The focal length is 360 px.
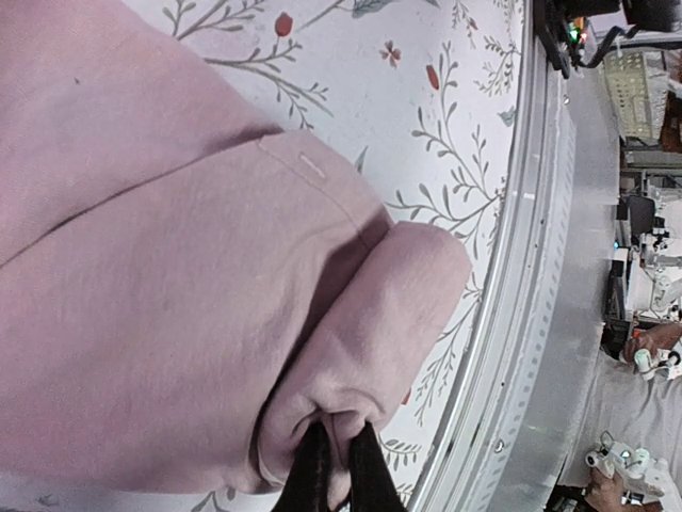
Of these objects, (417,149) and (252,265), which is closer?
(252,265)

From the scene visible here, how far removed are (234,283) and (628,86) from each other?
749 mm

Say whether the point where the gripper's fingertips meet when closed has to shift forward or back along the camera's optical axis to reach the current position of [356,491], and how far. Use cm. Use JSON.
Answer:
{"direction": "back", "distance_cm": 3.1}

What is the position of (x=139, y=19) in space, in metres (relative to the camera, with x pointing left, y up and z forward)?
(0.042, 0.049, 0.058)

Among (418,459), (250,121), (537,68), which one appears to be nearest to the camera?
(250,121)

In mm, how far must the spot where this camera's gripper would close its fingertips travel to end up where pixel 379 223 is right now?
61

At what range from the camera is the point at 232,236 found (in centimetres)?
7.1

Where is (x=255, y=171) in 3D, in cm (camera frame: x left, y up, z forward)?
(1.7, 1.6, 7.1)

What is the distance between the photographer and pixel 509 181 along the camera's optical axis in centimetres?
18.3

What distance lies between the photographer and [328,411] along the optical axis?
8.1cm

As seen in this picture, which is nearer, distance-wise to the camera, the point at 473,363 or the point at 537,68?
the point at 473,363

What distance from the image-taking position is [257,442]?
8.2cm

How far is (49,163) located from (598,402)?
102.0cm

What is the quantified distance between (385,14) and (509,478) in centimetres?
34.3

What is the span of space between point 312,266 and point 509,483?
30.8 cm

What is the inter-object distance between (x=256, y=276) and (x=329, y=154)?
33 millimetres

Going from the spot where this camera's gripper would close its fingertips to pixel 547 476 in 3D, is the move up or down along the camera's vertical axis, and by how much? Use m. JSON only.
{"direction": "down", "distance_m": 0.266}

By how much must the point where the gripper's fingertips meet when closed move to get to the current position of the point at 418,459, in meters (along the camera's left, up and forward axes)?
(-0.037, -0.046, 0.056)

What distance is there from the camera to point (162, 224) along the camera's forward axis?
61 millimetres

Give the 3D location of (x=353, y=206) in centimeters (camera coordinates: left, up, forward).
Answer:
(-0.4, 1.1, 9.2)

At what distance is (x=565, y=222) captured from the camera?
262mm

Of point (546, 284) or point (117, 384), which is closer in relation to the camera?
point (117, 384)

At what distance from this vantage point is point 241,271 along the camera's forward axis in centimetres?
7.4

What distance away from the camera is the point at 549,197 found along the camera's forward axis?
23.0 centimetres

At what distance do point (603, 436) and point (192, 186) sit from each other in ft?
3.284

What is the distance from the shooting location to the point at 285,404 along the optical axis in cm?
8.0

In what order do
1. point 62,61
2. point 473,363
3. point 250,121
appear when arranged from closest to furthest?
1. point 62,61
2. point 250,121
3. point 473,363
